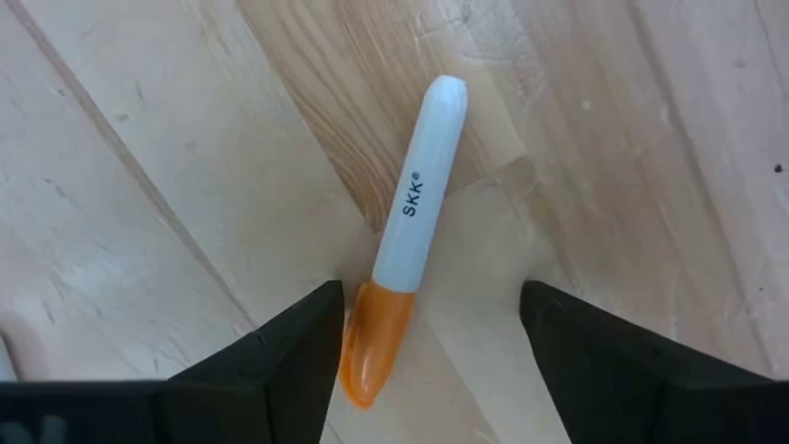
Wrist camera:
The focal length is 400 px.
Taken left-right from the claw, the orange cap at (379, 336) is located 0.014 meters to the left.
